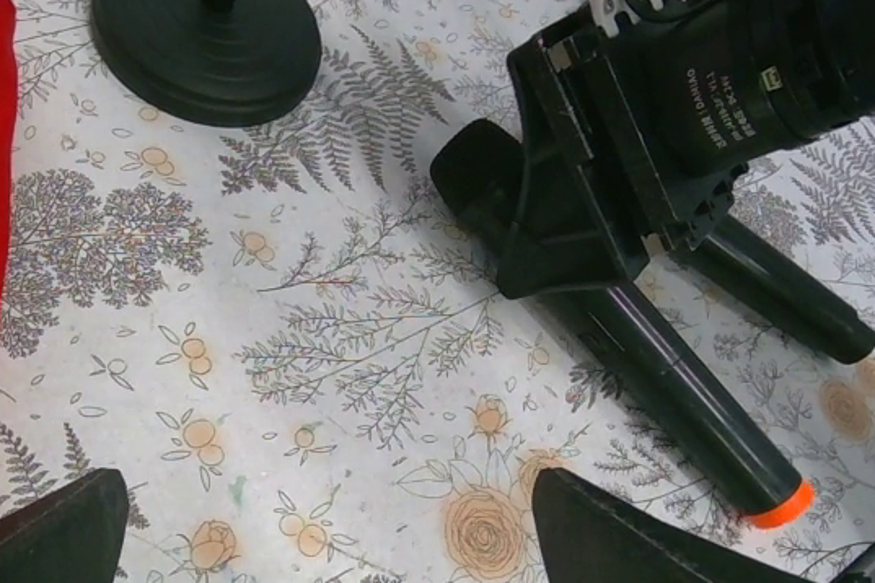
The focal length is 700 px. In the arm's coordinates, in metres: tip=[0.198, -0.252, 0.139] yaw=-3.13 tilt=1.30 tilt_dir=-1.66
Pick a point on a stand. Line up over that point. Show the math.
Stand: at (212, 49)
Spot straight below the gripper: (222, 568)
Gap right in the picture ≈ -0.026 m
Gap up in the picture ≈ 0.235 m
Picture right, in the arm's axes = (cos(yaw), sin(yaw)) = (cos(-3.13), sin(-3.13)) = (-1.000, -0.012)
Picture up, in the arm's axes = (-sin(yaw), cos(yaw)) = (0.012, -1.000)
Move = gap right × picture right + gap up × picture up = -0.026 × (-1.000, -0.012) + 0.235 × (0.012, -1.000) = (0.029, -0.235) m
Target = tip + move = (0.198, -0.252) + (0.029, -0.235) = (0.227, -0.487) m
Length of the move = √(0.029² + (-0.235)²) = 0.237 m
Lined up to begin with (within 0.02 m)? 0.237 ≥ 0.02, so no
